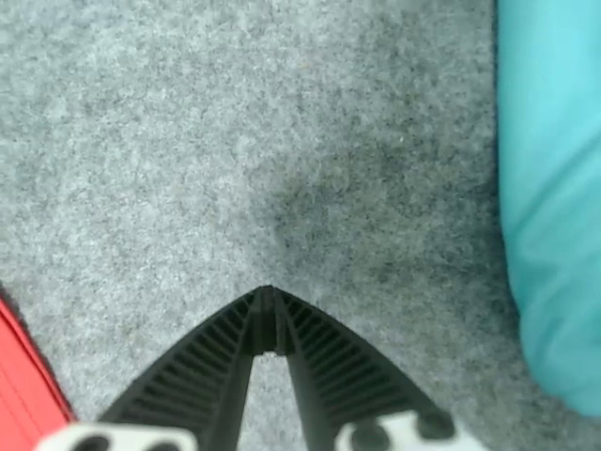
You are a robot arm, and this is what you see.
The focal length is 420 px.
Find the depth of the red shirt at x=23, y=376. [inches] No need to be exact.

6 inches.

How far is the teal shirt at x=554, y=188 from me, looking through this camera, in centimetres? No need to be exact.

13 centimetres.

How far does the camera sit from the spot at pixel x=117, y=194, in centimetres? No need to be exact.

15 centimetres.

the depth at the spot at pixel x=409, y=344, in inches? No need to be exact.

6 inches.

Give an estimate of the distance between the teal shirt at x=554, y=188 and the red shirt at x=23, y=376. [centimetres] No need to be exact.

19 centimetres.

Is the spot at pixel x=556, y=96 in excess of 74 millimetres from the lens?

Yes.

